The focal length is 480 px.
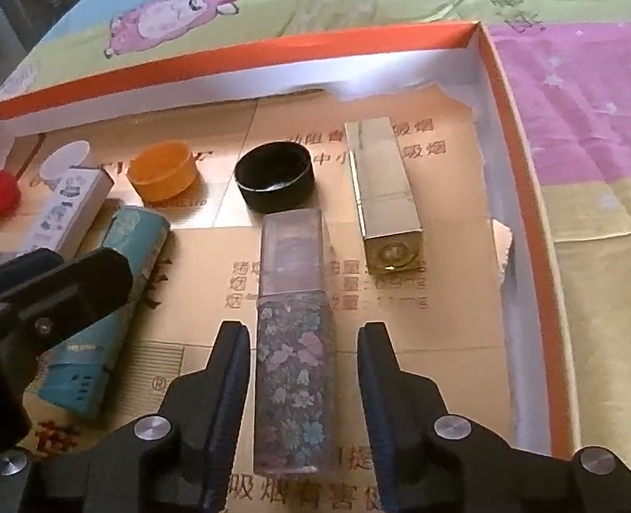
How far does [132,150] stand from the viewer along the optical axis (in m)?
0.229

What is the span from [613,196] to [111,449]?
181 mm

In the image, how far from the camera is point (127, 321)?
15.9 cm

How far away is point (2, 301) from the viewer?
0.104 m

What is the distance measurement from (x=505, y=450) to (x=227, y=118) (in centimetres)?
19.8

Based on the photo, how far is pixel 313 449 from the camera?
0.113m

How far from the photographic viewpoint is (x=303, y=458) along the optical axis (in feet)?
0.367

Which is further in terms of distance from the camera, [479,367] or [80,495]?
[479,367]

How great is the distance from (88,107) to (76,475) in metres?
0.231

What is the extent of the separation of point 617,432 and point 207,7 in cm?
37.0

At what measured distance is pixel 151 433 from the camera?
3.09 inches

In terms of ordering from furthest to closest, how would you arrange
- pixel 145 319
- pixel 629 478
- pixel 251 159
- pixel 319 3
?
pixel 319 3
pixel 251 159
pixel 145 319
pixel 629 478

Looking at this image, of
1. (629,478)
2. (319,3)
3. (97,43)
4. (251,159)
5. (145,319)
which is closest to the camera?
(629,478)

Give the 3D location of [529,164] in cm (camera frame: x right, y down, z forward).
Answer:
(6.5, -2.7, 13.4)

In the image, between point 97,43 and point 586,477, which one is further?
point 97,43

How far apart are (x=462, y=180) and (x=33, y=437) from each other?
0.603 ft

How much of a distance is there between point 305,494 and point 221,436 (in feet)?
0.174

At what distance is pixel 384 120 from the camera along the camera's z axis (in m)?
0.174

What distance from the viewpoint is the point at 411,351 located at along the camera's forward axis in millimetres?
139

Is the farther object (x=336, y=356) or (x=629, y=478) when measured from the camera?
(x=336, y=356)

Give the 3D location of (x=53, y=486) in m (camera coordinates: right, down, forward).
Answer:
(-0.045, 0.041, 0.068)

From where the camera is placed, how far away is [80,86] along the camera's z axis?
0.234 meters

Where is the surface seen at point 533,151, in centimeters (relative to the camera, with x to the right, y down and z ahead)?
(9.0, -4.2, 18.1)
